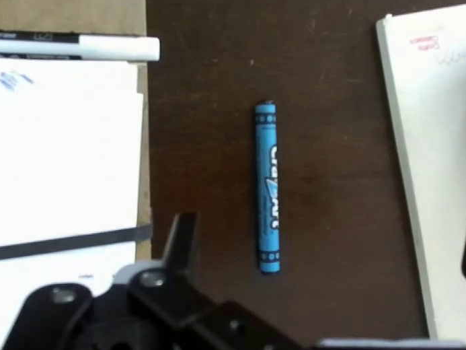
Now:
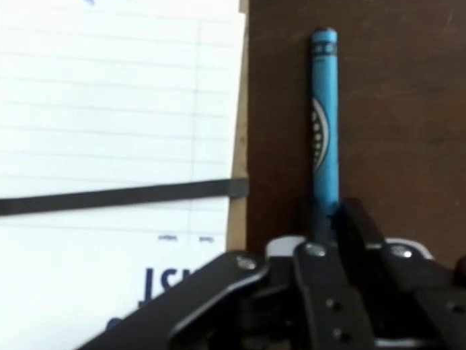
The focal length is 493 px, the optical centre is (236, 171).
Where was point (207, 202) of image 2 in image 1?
[117, 247]
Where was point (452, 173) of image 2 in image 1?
[323, 204]
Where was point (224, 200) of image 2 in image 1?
[131, 244]
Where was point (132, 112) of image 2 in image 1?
[51, 178]
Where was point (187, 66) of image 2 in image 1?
[96, 139]
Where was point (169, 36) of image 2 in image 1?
[79, 115]
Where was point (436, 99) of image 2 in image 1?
[310, 146]
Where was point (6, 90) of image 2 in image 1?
out of view
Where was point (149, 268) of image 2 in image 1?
hidden
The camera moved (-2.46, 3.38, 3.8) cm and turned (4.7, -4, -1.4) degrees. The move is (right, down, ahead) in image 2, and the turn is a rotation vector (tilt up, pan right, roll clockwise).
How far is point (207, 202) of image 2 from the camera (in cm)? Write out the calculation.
Same point in image 1: (117, 247)
Lens distortion: small
With the camera's turn undone = (117, 247) rotated by (-4.7, 4, 1.4) degrees = (149, 285)
Shift in y = 285 - 202 = 83 px
Pixels from centre = 285 - 171 = 114 px
Depth = (focal length × move down - pixels from centre × move ahead) / shift = (493 × 3.38 - 114 × 3.8) / 83 = (1666.34 - 433.2) / 83 = 1233.14 / 83 = 14.9 cm
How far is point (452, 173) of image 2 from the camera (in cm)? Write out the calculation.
Same point in image 1: (323, 204)
Lens distortion: small
With the camera's turn undone = (323, 204) rotated by (-4.7, 4, 1.4) degrees = (359, 248)
Shift in x = 359 - 452 = -93 px
Pixels from centre = 359 - 236 = 123 px
Depth = (focal length × move right - pixels from centre × move ahead) / shift = (493 × (-2.46) - 123 × 3.8) / (-93) = (-1212.78 - 467.4) / (-93) = -1680.18 / (-93) = 18.1 cm
